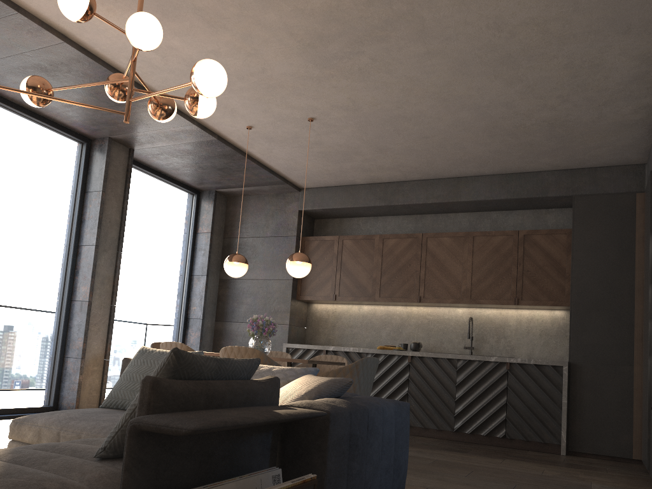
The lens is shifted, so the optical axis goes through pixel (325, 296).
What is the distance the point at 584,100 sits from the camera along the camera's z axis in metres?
4.62

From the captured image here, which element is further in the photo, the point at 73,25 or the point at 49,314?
the point at 49,314

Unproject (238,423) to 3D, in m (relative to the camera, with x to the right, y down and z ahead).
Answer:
(-0.27, 0.39, 1.72)

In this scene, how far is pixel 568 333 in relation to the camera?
6.39 metres

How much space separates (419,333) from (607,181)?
2738mm

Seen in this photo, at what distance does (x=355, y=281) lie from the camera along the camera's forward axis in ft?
23.7

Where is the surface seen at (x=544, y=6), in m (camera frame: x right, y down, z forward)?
(1.36, -1.80, 3.48)

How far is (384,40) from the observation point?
13.1ft

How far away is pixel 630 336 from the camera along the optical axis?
5.68m

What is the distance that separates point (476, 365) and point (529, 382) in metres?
0.57

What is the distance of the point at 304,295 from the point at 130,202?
2473mm

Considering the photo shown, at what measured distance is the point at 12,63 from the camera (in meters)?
4.63

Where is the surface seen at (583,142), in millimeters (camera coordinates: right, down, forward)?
(2500, -1486, 5458)

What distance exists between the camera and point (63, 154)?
595 centimetres

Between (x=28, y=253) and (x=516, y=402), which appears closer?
(x=28, y=253)

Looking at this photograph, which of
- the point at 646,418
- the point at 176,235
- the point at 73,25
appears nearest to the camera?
the point at 73,25

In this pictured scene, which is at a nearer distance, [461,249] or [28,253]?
[28,253]

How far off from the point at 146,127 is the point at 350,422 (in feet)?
14.6

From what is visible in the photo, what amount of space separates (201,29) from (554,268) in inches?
172

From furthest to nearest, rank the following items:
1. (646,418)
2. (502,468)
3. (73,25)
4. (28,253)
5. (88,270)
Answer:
(88,270) > (28,253) > (646,418) > (502,468) > (73,25)

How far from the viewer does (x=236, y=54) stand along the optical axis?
4.32 metres

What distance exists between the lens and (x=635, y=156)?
568cm

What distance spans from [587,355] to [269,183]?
4292mm
